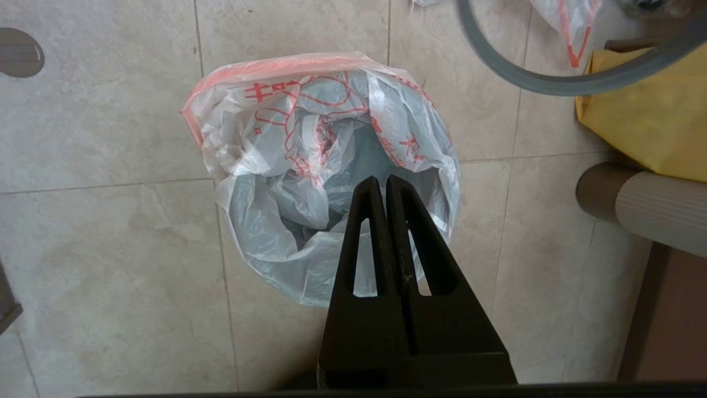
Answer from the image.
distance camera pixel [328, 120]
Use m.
0.405
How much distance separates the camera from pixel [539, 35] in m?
0.695
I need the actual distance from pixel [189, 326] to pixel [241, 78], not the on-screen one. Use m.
0.493
